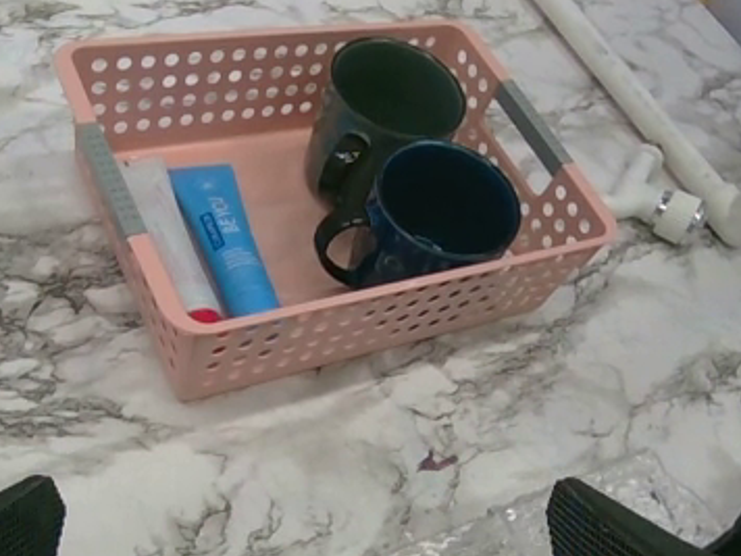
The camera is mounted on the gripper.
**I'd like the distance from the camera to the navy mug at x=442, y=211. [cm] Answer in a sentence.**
The navy mug at x=442, y=211 has a depth from the camera of 52.0 centimetres.

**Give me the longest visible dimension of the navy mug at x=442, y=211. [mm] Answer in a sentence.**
The true length of the navy mug at x=442, y=211, not its pixel size, is 121 millimetres.

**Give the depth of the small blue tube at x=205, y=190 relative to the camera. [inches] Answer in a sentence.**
The small blue tube at x=205, y=190 sits 20.3 inches from the camera.

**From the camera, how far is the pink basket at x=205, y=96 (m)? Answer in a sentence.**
In camera coordinates, the pink basket at x=205, y=96 has a depth of 0.529 metres.

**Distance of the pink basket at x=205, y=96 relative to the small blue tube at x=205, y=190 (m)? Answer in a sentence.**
The distance of the small blue tube at x=205, y=190 from the pink basket at x=205, y=96 is about 0.066 metres.

